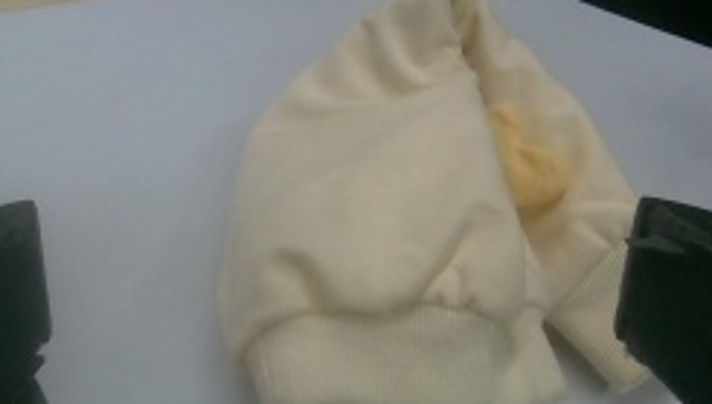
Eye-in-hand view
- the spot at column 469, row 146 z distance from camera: 205 millimeters
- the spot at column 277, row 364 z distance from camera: 160 millimeters
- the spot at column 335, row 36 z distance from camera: 458 millimeters
